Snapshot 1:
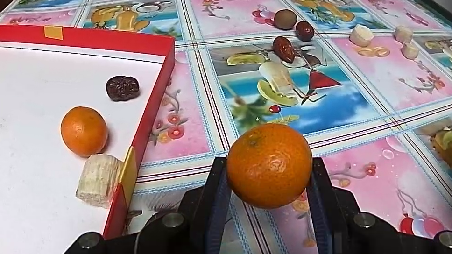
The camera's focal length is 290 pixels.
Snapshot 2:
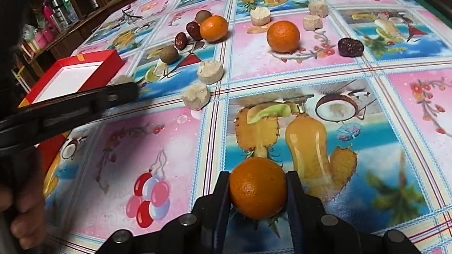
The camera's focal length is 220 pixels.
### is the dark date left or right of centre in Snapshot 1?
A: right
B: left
B

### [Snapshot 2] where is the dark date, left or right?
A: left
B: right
B

